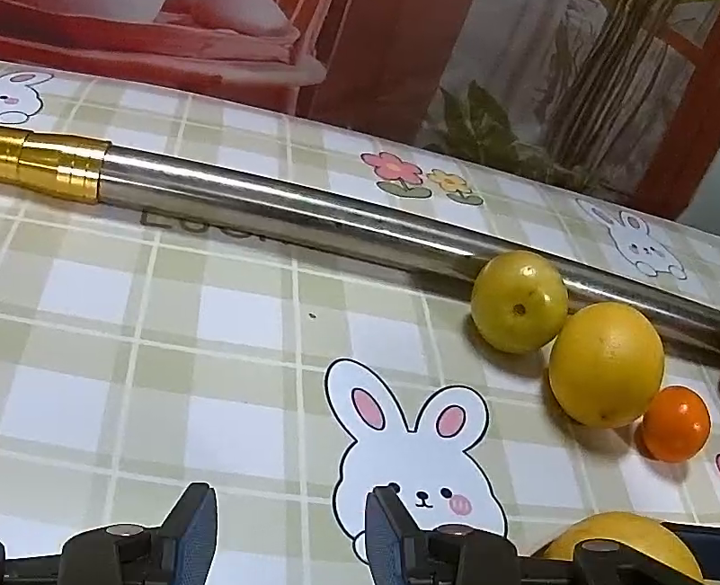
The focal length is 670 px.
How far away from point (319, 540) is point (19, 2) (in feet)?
1.719

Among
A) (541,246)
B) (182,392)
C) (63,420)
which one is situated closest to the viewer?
(63,420)

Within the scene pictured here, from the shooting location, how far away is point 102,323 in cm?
25.0

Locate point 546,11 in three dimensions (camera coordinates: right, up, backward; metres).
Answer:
(0.188, 0.276, -0.603)

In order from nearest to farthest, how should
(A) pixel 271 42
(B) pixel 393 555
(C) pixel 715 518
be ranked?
(B) pixel 393 555 < (C) pixel 715 518 < (A) pixel 271 42

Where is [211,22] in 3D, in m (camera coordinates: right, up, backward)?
(-0.127, 0.243, -0.558)

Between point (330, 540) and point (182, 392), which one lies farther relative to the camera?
point (182, 392)

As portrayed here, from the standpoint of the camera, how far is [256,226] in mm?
314

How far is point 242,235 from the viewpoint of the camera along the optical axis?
32.0 centimetres

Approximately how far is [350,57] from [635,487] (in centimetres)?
47.2

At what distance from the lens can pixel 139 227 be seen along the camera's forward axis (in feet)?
0.983

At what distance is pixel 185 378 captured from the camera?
245 mm

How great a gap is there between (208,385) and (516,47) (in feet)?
1.706

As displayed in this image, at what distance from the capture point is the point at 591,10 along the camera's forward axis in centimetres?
60.6

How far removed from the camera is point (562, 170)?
732mm

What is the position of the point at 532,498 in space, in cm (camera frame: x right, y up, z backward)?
(7.2, -8.2, -26.0)

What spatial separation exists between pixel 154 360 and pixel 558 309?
180 mm

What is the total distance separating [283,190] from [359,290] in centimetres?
5.9

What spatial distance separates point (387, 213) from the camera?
32.7 centimetres

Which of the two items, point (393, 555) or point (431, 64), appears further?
point (431, 64)

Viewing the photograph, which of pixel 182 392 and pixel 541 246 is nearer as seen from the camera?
pixel 182 392

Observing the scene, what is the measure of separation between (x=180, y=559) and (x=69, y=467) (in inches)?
4.58

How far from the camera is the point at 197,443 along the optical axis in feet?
0.741
